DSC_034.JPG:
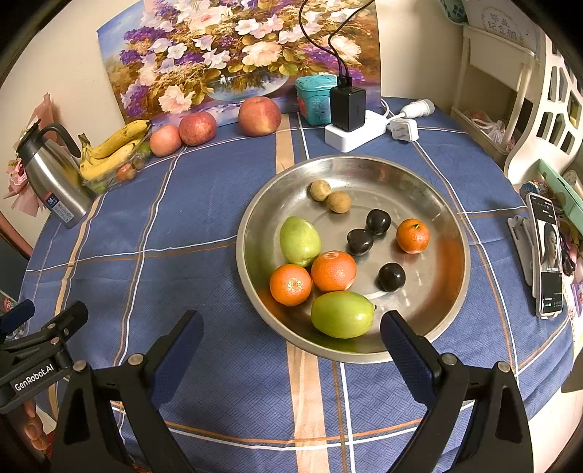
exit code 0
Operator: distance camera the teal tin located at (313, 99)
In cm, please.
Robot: 31.4 centimetres
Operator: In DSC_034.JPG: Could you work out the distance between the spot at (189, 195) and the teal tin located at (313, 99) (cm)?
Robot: 25.6 centimetres
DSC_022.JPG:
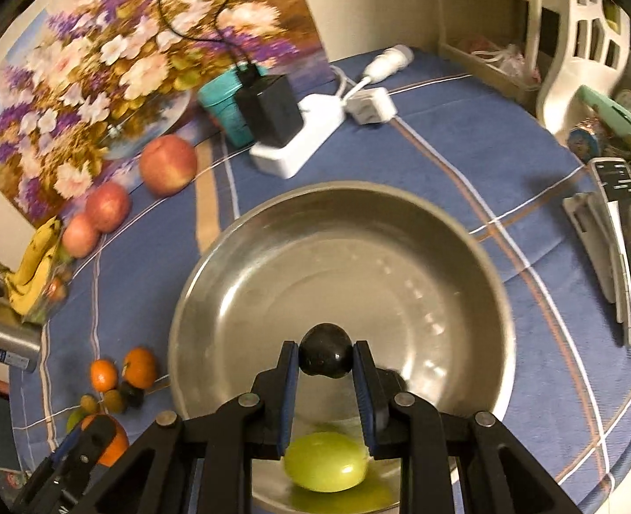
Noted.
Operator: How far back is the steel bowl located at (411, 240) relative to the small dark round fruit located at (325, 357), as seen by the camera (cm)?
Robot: 7.6 centimetres
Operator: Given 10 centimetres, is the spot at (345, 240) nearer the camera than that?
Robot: No
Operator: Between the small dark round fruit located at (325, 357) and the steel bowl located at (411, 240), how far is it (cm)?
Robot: 11.5 centimetres
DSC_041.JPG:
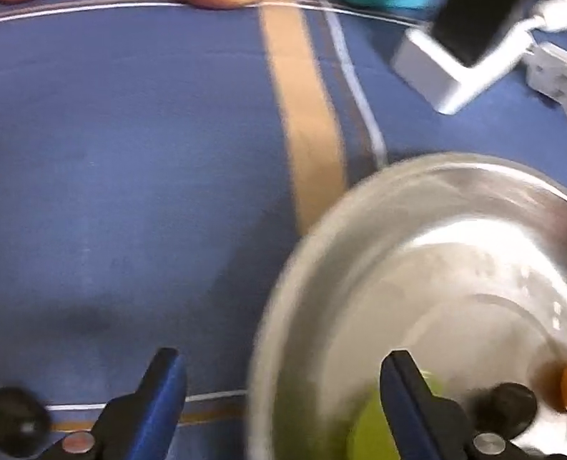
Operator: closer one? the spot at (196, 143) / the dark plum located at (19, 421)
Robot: The dark plum located at (19, 421)
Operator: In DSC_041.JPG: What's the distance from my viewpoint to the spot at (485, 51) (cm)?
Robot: 21.1 centimetres
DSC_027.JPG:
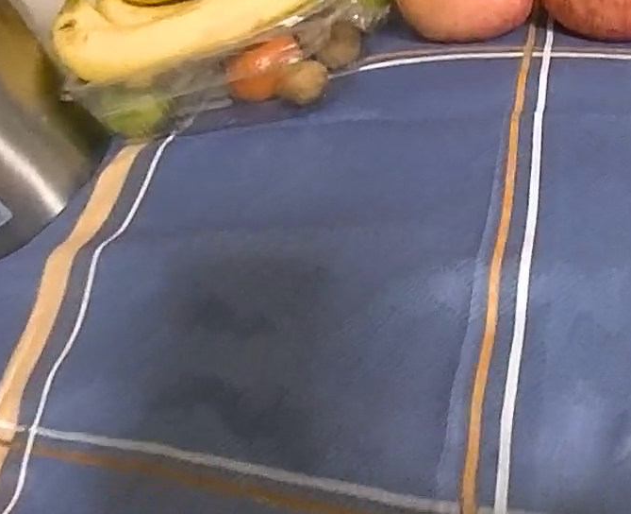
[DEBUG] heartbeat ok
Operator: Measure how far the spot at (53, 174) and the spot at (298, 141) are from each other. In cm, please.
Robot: 16.1 centimetres
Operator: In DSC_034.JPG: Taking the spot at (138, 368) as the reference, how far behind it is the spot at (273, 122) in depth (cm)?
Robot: 27.9 centimetres
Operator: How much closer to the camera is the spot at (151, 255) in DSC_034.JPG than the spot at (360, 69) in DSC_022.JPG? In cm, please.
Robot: 9.7 centimetres
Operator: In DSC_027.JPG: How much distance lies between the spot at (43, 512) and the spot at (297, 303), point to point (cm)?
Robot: 13.4 centimetres
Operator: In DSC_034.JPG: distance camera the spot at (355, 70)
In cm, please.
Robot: 32.8 centimetres
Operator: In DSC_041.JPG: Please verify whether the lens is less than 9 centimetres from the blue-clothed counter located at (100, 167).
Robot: No
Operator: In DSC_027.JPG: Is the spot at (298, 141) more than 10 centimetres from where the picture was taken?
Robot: Yes
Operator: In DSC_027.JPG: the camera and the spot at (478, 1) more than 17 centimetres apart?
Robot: Yes
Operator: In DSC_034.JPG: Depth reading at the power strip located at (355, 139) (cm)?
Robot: 30.0 centimetres
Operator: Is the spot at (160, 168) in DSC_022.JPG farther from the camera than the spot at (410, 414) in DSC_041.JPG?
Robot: Yes
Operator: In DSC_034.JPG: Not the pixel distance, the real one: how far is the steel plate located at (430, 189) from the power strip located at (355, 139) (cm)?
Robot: 14.5 centimetres
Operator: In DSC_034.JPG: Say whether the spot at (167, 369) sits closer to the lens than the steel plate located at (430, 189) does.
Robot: Yes
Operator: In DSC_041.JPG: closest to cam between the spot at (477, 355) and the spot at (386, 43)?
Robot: The spot at (477, 355)
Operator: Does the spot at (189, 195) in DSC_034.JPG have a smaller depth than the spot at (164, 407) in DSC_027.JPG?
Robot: No
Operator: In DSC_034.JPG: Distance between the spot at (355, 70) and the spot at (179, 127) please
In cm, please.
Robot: 37.4 centimetres
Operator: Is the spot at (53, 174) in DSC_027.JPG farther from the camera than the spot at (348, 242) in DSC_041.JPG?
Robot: Yes
